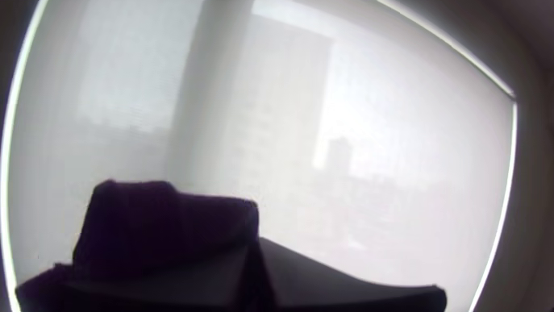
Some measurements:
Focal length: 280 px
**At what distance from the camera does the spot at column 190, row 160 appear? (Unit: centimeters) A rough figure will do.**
62 cm from the camera.

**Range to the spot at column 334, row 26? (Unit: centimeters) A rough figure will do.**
The spot at column 334, row 26 sits about 70 cm away.

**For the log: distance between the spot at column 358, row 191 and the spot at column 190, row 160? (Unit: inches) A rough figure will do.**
I get 18 in.

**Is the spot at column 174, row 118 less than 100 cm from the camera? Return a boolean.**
true

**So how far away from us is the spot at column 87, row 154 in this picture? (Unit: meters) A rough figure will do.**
0.55 m.

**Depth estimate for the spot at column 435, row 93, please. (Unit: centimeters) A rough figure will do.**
Depth: 81 cm.

